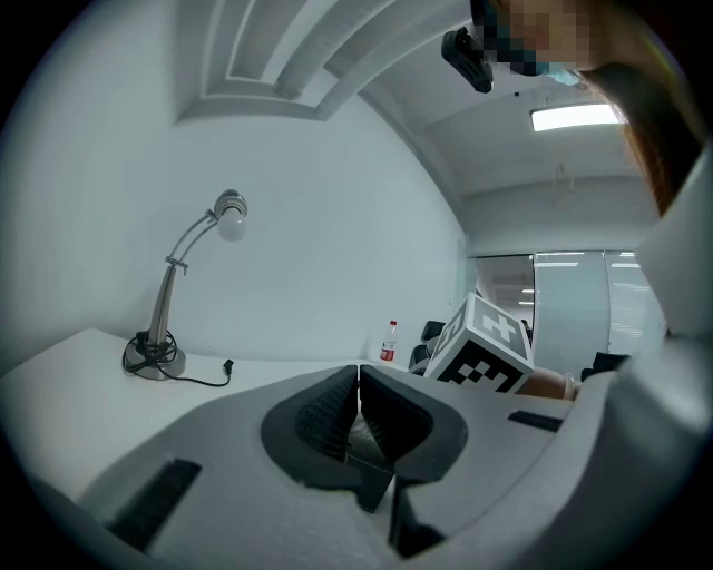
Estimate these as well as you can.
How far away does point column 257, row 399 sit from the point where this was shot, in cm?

Approximately 5.8 cm.

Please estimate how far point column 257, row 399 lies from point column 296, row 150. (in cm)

They're about 82.4 cm apart.

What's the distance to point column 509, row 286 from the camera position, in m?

About 2.686 m.

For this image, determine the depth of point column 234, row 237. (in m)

Close to 0.223 m.

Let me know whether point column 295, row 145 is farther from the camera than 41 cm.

yes

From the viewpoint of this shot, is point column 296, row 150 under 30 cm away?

no

